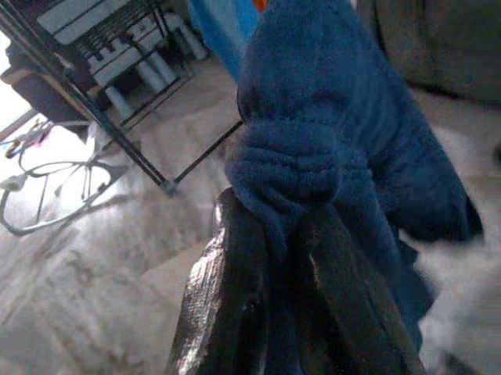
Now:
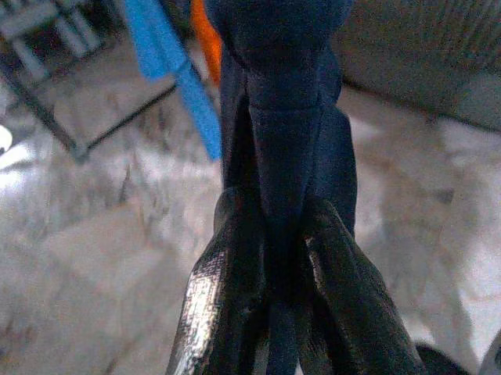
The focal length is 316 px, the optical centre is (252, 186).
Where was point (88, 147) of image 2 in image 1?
[175, 180]
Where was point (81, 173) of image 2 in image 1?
[171, 206]
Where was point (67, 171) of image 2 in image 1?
[159, 205]
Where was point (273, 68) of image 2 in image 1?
moved
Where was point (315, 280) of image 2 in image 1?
on the gripper
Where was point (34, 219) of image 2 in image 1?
[135, 252]
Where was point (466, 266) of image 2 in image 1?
out of view
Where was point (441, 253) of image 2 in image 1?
out of view
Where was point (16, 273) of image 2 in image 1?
[125, 305]
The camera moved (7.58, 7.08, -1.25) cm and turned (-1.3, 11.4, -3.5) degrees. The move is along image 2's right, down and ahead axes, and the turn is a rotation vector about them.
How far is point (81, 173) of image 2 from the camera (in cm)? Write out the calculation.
In image 1: (171, 206)
Lens distortion: small
Without the rotation = (171, 206) rotated by (1.3, -11.4, 3.5) degrees = (99, 193)
Parallax in y = 193 − 173 = 20 px
Pixels from centre = 193 − 186 = 7 px
Depth = (focal length × move down − pixels from centre × move ahead) ÷ parallax = (316 × 7.08 − 7 × (-1.25)) ÷ 20 = (2237.28 − (-8.75)) ÷ 20 = 2246.03 ÷ 20 = 112.3 cm
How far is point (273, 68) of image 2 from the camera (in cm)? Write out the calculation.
In image 1: it moved, so can't triangulate
Depth by eye ≈ 6.2 cm
